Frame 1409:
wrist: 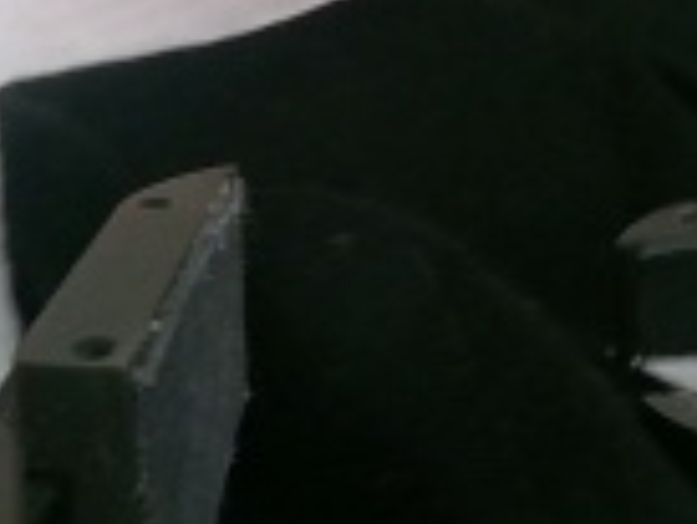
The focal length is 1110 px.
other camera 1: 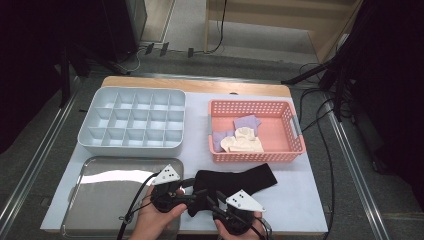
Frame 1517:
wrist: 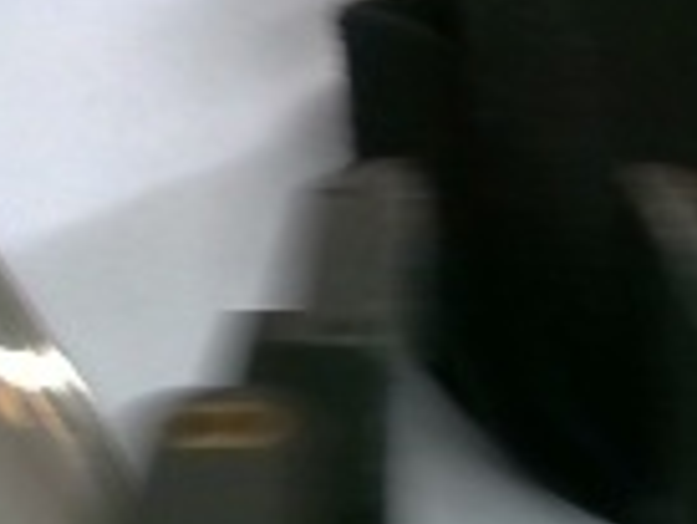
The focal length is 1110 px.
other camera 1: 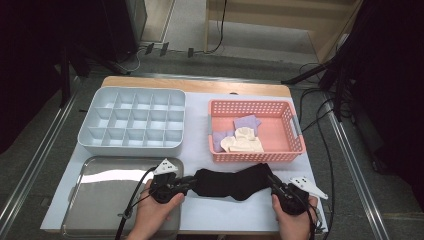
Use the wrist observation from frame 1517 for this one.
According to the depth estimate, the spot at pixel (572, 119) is 11.3 cm from the camera.
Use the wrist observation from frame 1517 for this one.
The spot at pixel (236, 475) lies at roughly 6.8 cm from the camera.
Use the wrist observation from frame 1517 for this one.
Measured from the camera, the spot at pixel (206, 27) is 14.1 cm away.
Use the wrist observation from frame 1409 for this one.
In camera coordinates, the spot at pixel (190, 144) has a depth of 17.1 cm.
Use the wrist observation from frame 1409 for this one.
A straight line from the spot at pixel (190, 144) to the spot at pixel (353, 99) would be 3.3 cm long.
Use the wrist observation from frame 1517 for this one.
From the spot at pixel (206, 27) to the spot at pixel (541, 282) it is 6.1 cm.
